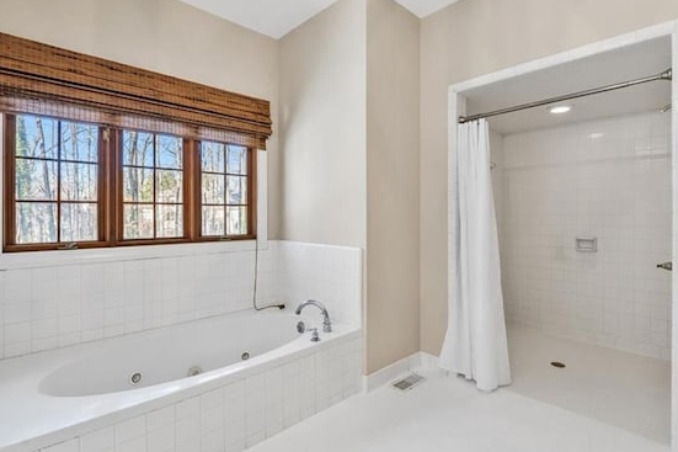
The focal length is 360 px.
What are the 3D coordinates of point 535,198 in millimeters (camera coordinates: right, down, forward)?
(2121, -293, 3749)

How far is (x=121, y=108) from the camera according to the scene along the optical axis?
2.39m

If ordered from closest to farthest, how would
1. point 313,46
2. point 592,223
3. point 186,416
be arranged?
point 186,416, point 313,46, point 592,223

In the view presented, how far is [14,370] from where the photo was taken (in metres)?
1.96

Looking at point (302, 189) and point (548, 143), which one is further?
point (548, 143)

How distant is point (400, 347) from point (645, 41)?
240 centimetres

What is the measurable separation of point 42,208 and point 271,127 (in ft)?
5.42

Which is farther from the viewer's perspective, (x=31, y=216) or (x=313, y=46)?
(x=313, y=46)

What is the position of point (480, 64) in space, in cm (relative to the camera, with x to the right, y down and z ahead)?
(100, -113, 245)

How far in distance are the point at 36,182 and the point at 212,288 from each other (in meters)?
1.26

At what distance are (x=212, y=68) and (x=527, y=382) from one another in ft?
10.9

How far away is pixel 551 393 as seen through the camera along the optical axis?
2376 millimetres

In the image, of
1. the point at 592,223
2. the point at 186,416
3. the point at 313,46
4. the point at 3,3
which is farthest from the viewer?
the point at 592,223

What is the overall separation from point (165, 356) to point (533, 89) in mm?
3162

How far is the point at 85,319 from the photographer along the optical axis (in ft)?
7.62

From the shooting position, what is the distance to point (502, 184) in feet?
13.2

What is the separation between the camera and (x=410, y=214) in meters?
2.77

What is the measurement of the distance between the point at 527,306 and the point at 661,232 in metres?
1.40

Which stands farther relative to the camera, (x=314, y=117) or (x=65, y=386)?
(x=314, y=117)

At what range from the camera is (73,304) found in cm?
228

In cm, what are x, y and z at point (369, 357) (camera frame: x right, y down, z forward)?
(22, 91, 251)

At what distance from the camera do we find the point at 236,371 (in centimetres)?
189

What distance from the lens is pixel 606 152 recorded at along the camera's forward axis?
3.25m
